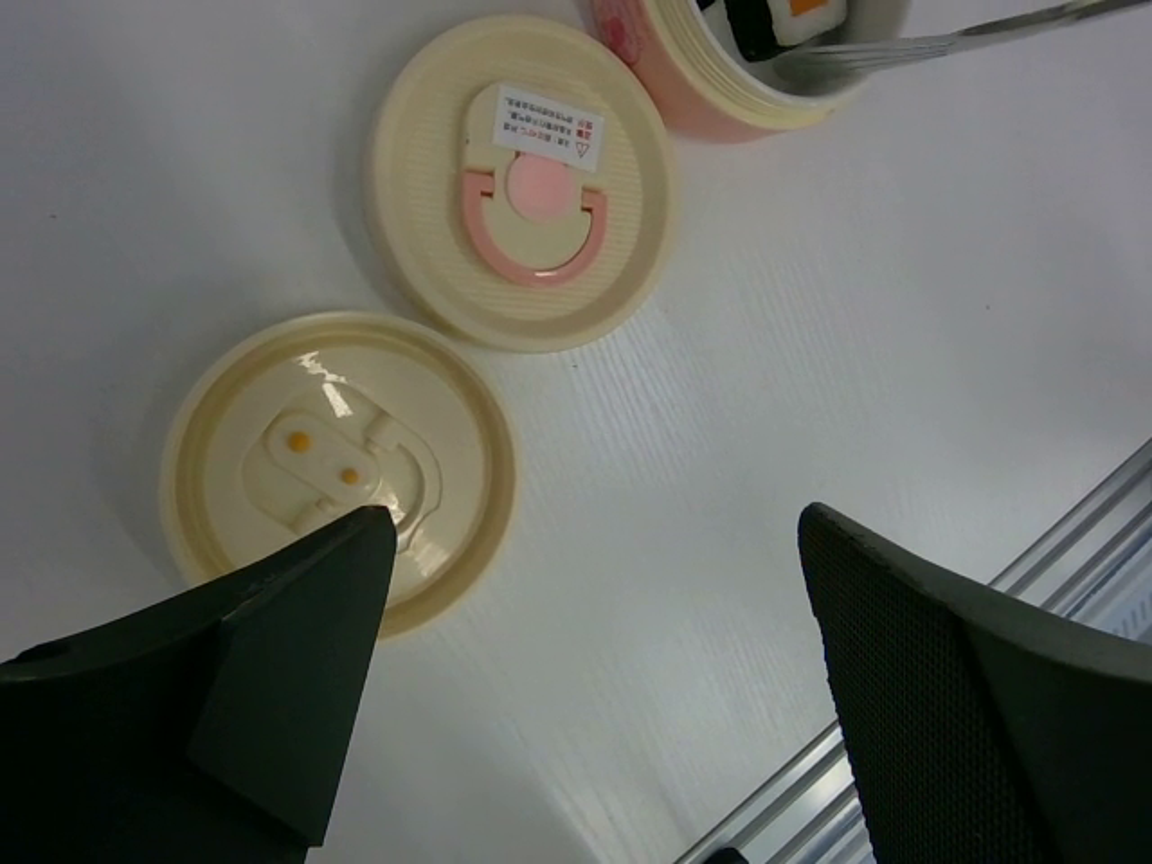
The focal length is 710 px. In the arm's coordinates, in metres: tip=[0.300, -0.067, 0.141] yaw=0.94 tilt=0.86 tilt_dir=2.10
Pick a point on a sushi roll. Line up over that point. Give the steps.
Sushi roll: at (769, 27)
Spot straight below the gripper: (457, 454)
Gap right in the image ~ 0.115 m
Gap up in the image ~ 0.158 m
Image right, in the arm's axes = (cos(yaw), sin(yaw)) = (cos(0.94), sin(0.94)) = (0.590, 0.808)
Image up, in the arm's axes = (-sin(yaw), cos(yaw)) = (-0.808, 0.590)
Move = gap right * image right + gap up * image up = 0.115 * (0.590, 0.808) + 0.158 * (-0.808, 0.590) = (-0.060, 0.186) m
Target = tip + move = (0.300, -0.067) + (-0.060, 0.186) = (0.240, 0.119) m
Length of the move = sqrt((-0.060)**2 + 0.186**2) = 0.195 m
Lined up before moving (within 0.02 m)? 0.195 >= 0.02, so no
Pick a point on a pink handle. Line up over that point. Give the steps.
Pink handle: at (477, 184)
Spot straight below the gripper: (457, 454)
Gap right in the image ~ 0.006 m
Gap up in the image ~ 0.094 m
Image right, in the arm's axes = (cos(yaw), sin(yaw)) = (cos(0.94), sin(0.94)) = (0.590, 0.808)
Image up, in the arm's axes = (-sin(yaw), cos(yaw)) = (-0.808, 0.590)
Move = gap right * image right + gap up * image up = 0.006 * (0.590, 0.808) + 0.094 * (-0.808, 0.590) = (-0.072, 0.060) m
Target = tip + move = (0.300, -0.067) + (-0.072, 0.060) = (0.228, -0.007) m
Length of the move = sqrt((-0.072)**2 + 0.060**2) = 0.094 m
Lined up before moving (within 0.02 m)? 0.094 >= 0.02, so no
